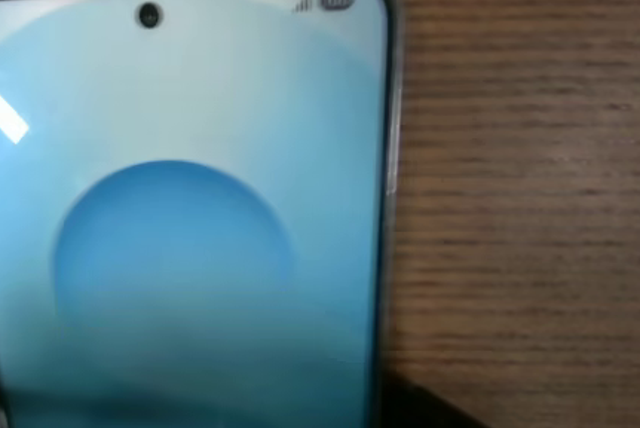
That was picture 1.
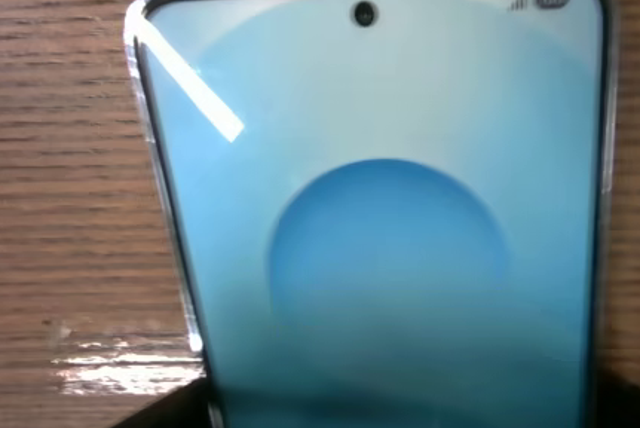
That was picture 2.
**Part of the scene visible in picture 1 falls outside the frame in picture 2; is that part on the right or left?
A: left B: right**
B

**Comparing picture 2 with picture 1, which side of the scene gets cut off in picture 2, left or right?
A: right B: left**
A

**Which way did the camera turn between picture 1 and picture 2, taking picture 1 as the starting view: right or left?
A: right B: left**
B

